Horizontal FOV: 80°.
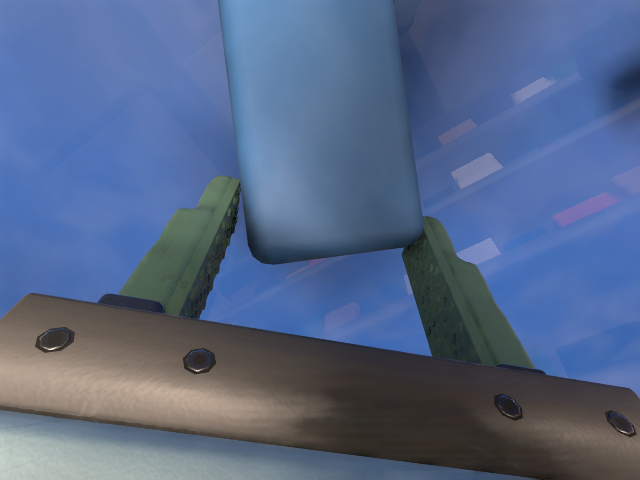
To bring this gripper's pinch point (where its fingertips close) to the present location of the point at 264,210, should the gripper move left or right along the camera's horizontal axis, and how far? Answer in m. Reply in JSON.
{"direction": "left", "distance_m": 0.021}

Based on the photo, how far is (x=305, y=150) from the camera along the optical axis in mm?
130

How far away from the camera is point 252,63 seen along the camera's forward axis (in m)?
0.129

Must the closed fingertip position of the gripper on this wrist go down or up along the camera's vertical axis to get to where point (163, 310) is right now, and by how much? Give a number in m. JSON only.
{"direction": "down", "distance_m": 0.023}

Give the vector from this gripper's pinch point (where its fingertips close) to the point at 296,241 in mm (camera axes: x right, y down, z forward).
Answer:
(-10, 9, -24)

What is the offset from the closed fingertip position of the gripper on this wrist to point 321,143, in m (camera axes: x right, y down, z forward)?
(-0.002, -0.025, -0.021)

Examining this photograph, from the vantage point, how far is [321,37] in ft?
0.437

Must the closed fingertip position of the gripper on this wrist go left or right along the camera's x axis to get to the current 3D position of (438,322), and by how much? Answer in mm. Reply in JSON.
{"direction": "right", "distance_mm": 33}

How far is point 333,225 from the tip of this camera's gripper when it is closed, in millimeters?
22

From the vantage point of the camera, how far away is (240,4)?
0.129 meters

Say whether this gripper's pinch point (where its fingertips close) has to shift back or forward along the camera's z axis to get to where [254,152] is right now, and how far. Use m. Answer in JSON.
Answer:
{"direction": "back", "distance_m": 0.025}

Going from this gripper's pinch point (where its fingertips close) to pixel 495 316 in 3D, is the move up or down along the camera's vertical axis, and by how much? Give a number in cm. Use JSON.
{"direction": "down", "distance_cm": 2.9}

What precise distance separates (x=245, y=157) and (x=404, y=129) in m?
0.057

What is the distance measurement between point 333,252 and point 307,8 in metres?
0.085

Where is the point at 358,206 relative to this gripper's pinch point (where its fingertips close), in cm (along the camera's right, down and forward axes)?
(1.1, -0.3, -2.0)

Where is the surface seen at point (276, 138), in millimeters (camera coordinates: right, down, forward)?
(-15, -34, 129)

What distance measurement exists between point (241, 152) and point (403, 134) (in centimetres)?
5.8

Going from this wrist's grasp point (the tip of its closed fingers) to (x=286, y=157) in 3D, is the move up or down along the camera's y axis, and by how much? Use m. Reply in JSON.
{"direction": "up", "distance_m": 0.019}

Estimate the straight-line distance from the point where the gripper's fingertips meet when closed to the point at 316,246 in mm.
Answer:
25

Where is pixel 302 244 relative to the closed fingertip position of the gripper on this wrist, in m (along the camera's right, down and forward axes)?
(-0.008, 0.010, -0.023)
